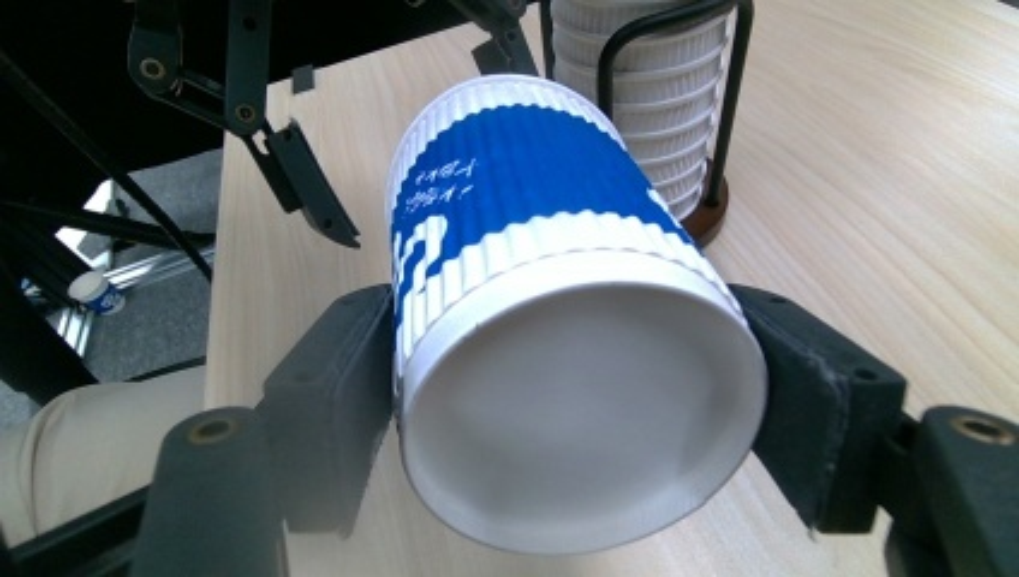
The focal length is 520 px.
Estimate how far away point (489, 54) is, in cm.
17.8
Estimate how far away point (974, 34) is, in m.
0.369
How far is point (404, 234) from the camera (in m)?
0.089
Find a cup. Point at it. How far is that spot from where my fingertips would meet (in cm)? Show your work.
Where the fingertips would meet: pixel (550, 318), depth ~ 11.2 cm
Cup: pixel (577, 361), depth ~ 7.3 cm
Ahead = object depth - fingertip depth = 7.3 - 11.2 = -3.9 cm
Right of the fingertips ~ 0.1 cm
Down from the fingertips ~ 0.4 cm
Distance = sqrt(ahead**2 + right**2 + down**2) = sqrt((-3.9)**2 + 0.1**2 + 0.4**2) = 3.9 cm
